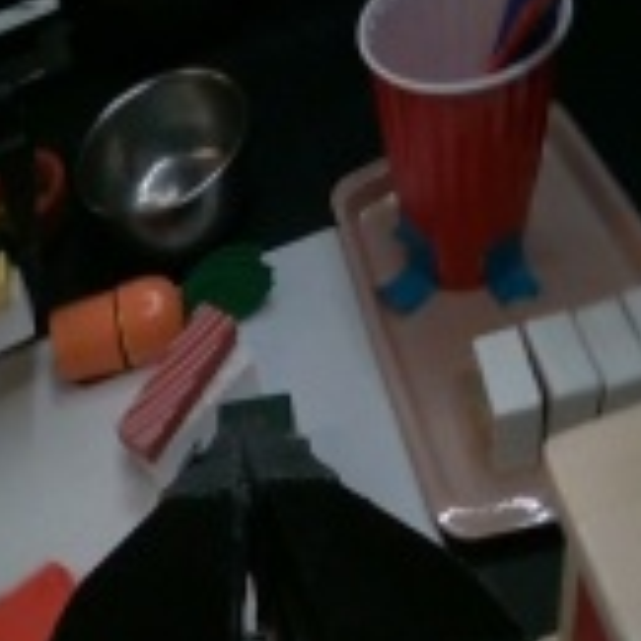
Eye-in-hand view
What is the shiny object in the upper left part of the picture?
It is a small metal bowl.
The metal bowl located at column 175, row 145: how much farther than the surface at column 66, row 534?
6.0 in
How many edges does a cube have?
A cube has twelve edges.
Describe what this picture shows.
A black gripper reaches over a white surface with a toy carrot and a striped red and white piece, near a metal bowl and a pinkish tray holding a red cup and white blocks.
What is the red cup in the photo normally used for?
Holding drinks
Of the surface at column 322, row 160 and the surface at column 441, row 303, which one is farther from the camera?
The surface at column 322, row 160
Work out how far the surface at column 367, row 396 is from the camera's viewpoint.
16.0 in
